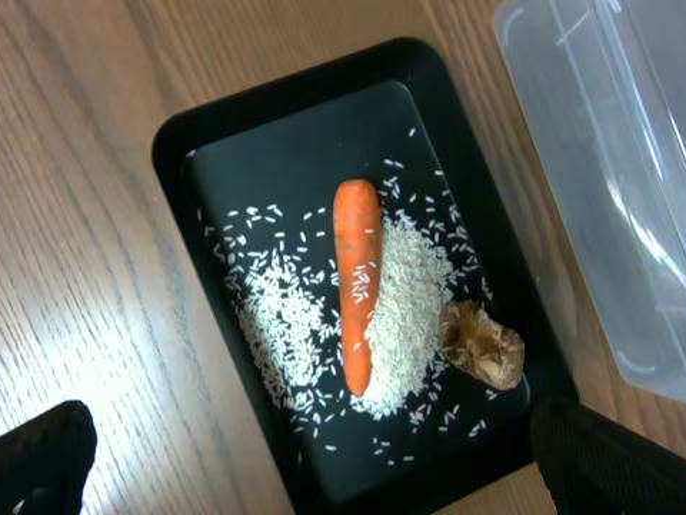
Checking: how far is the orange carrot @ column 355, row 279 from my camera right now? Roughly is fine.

29 centimetres

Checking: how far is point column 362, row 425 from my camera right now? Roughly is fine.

31 centimetres

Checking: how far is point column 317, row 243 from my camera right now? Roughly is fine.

31 centimetres

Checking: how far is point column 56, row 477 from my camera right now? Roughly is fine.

8 centimetres

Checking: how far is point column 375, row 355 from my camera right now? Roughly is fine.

30 centimetres

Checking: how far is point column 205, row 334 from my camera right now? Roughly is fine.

29 centimetres

